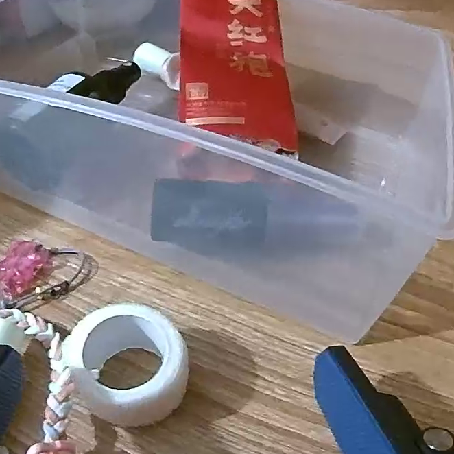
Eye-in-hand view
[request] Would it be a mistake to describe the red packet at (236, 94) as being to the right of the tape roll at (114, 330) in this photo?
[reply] no
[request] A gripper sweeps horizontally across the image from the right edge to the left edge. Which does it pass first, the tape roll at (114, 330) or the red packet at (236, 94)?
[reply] the red packet
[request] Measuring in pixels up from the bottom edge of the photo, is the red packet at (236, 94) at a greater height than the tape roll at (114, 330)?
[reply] yes
